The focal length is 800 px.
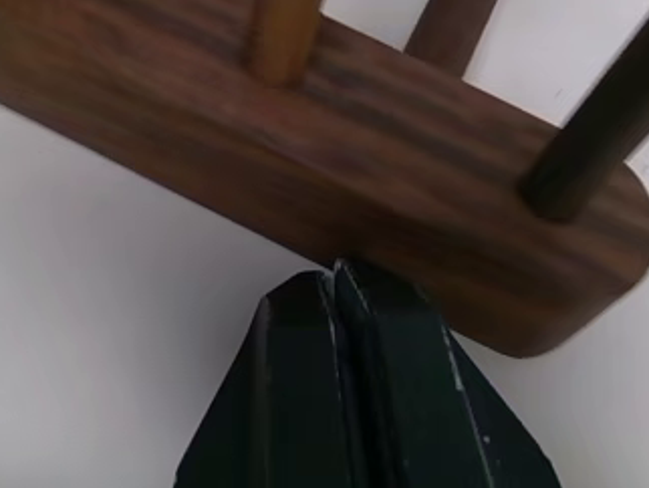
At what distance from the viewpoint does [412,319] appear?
0.08 metres

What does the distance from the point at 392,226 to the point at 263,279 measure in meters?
0.02

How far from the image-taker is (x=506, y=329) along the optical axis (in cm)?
10.4

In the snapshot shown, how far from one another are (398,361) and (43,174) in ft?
0.20

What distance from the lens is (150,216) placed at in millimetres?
104

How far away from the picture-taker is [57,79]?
4.05 inches

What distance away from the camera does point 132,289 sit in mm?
100

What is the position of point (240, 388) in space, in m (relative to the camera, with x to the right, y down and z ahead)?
(-0.008, 0.013, 0.073)

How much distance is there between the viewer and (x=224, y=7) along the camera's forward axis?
0.10 metres

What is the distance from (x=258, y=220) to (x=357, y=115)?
21 mm

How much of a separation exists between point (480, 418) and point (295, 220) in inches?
1.70

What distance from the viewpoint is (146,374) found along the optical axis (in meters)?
0.10

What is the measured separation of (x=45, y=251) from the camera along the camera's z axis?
0.330 ft

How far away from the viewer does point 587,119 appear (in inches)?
3.31

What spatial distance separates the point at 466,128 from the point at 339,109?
0.62 inches

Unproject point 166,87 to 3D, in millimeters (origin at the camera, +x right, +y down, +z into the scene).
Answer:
(-19, -19, 96)

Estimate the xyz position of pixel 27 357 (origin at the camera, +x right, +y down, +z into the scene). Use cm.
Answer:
(-3.7, 1.4, 9.6)

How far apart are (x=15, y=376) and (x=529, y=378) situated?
0.07m
